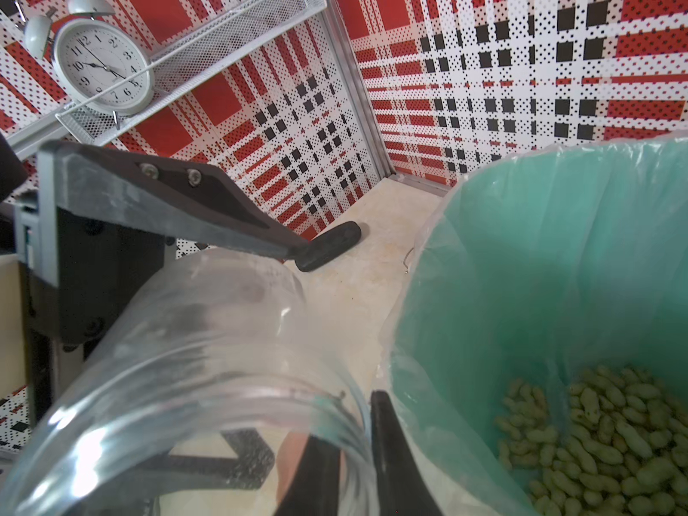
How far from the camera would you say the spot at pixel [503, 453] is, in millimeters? 290
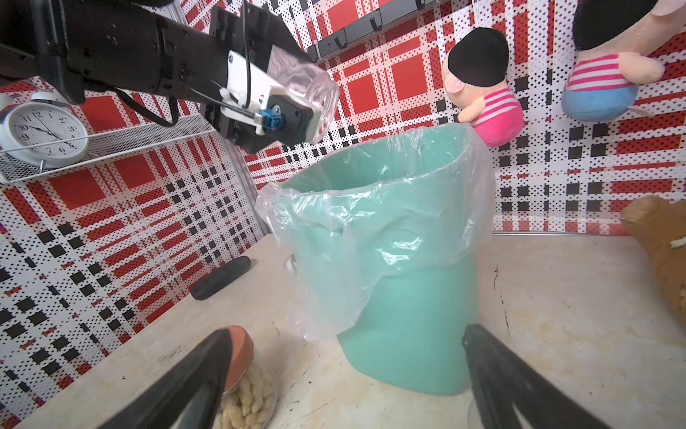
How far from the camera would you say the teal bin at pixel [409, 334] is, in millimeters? 245
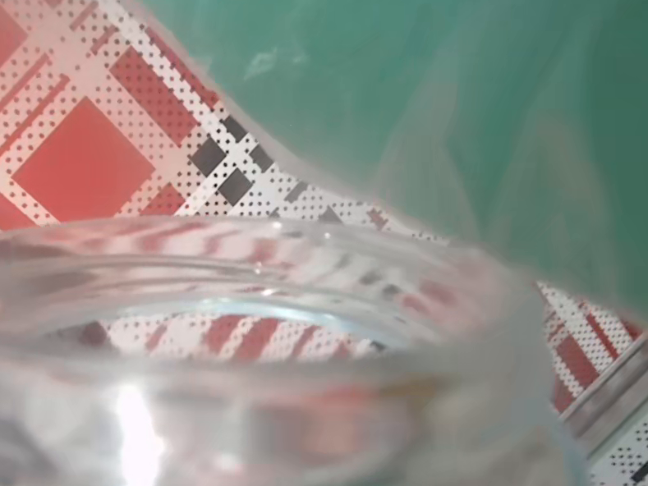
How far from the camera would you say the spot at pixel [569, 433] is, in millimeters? 615
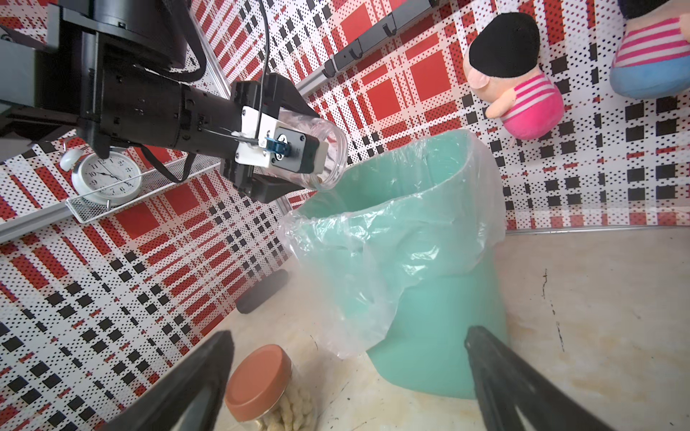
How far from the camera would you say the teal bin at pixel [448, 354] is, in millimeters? 252
